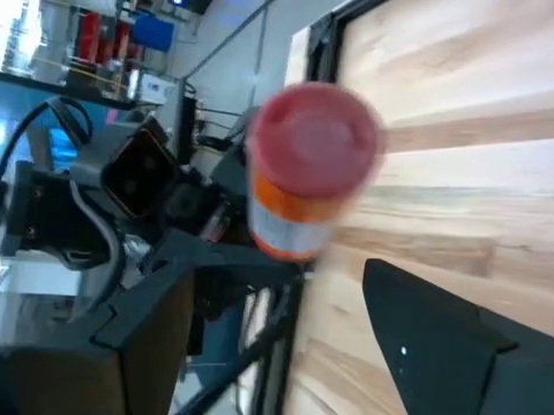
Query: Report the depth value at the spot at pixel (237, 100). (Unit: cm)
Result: It's roughly 347.7cm from the lens.
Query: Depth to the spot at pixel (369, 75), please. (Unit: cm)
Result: Around 56.3cm.
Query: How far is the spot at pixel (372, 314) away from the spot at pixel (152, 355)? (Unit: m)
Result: Estimated: 0.058m.
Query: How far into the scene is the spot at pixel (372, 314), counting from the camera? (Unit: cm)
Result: The depth is 10.2cm.
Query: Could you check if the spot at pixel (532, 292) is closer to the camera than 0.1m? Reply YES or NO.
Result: NO.
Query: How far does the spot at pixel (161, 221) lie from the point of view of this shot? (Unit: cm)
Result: Approximately 23.2cm.
